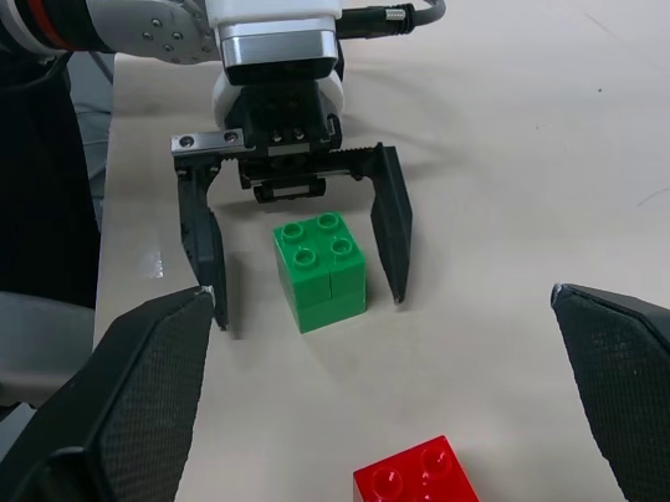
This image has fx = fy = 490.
Please compute the straight-line distance between the point at <485, 180> and the green cube at pixel <320, 267>. Use centimeters.
Approx. 12.6 centimetres.
Checking: how far is the green cube at pixel <320, 267> from my camera right now, in centimeters?
Approx. 19.2 centimetres.
Would you say the point at <485, 180> sits under 10 centimetres away from the camera?
No.
Tell me whether the point at <312, 4> is closer to the camera than the point at <602, 349>.
No.
